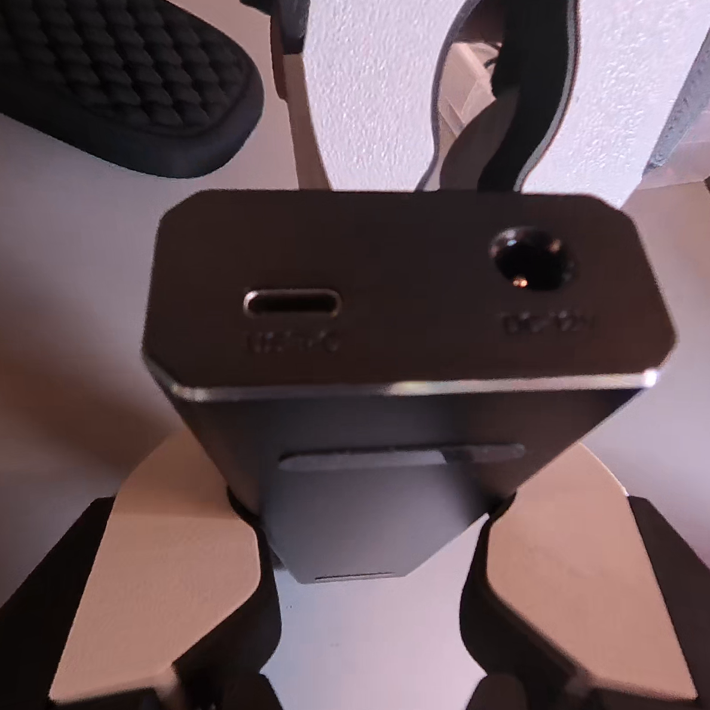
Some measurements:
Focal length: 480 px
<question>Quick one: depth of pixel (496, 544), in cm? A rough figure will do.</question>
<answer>8 cm.</answer>
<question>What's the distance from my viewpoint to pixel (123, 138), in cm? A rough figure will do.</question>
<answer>27 cm.</answer>
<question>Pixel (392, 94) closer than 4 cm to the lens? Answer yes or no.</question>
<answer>No.</answer>
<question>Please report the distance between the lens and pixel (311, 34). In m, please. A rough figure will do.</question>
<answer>0.08 m.</answer>
